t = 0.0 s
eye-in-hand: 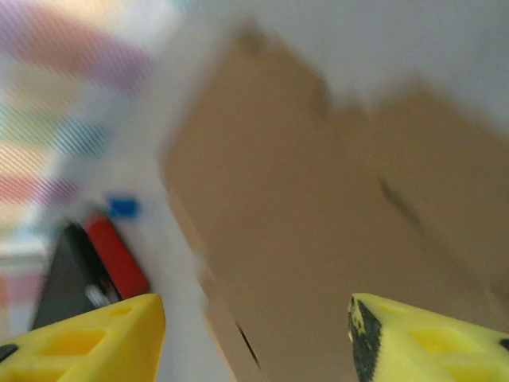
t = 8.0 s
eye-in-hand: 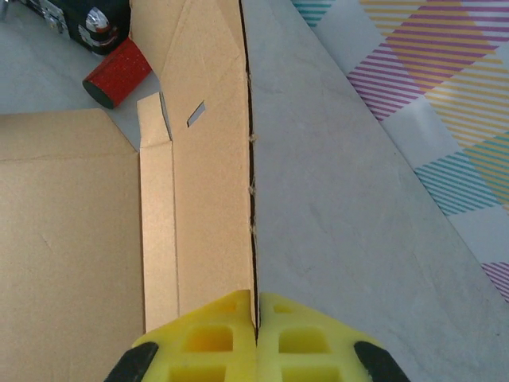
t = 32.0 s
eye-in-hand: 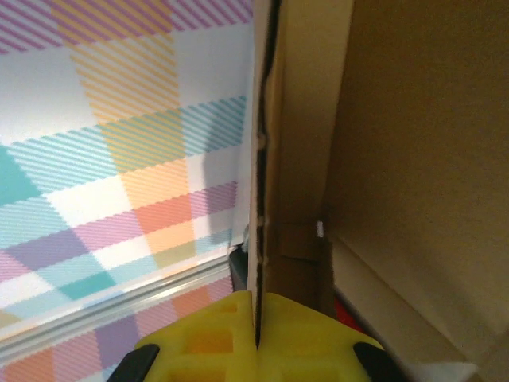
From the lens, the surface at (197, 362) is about 58mm away.
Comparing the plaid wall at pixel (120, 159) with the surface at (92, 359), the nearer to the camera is the plaid wall at pixel (120, 159).
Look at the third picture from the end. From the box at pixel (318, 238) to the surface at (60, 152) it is 544mm.
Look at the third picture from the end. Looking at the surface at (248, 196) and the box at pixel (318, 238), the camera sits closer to the box at pixel (318, 238).
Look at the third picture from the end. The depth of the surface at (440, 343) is 71mm.
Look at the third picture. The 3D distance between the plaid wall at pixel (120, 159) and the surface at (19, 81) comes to 134mm.
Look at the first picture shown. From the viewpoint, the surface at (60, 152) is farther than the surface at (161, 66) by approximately 113mm.
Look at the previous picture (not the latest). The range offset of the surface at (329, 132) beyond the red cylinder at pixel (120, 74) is 118mm.
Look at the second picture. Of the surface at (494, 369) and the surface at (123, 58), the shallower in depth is the surface at (123, 58).
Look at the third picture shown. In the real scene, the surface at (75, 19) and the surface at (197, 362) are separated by 275mm, point to point.
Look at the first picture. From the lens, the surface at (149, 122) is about 501mm away.
